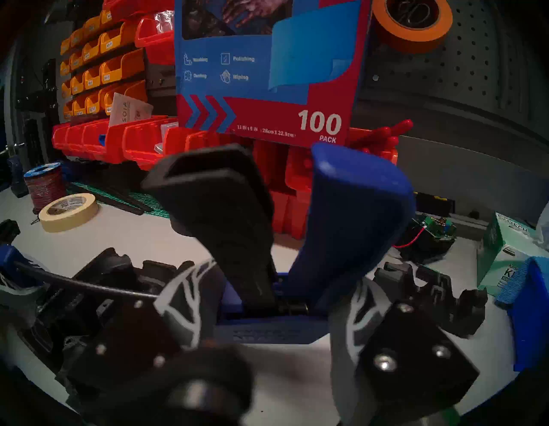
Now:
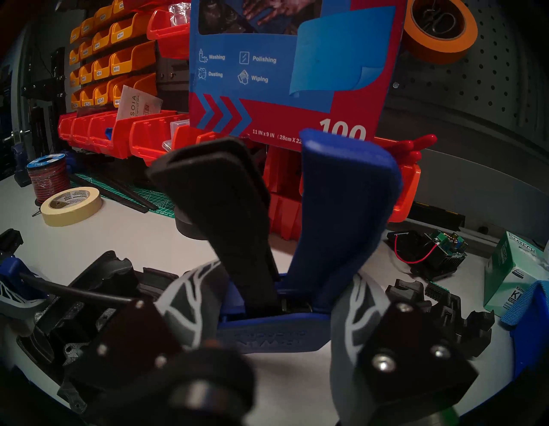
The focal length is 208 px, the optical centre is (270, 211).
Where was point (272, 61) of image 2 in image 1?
[251, 60]
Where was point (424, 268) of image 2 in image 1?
[412, 252]
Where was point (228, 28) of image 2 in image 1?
[210, 32]
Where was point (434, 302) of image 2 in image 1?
[424, 283]
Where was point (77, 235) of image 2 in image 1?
[76, 238]
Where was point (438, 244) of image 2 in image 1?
[425, 227]
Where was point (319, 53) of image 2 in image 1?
[293, 49]
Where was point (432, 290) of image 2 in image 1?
[422, 272]
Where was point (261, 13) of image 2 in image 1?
[239, 16]
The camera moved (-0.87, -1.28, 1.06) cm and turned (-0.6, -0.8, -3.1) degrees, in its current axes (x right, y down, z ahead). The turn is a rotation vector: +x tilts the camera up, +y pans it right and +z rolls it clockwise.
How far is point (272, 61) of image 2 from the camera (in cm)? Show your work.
Match in image 1: (251, 60)
Lens distortion: too large to triangulate
Depth by eye ≈ 15.3 cm
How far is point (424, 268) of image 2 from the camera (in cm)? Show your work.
Match in image 1: (412, 252)
Lens distortion: too large to triangulate
Depth by eye ≈ 25.9 cm
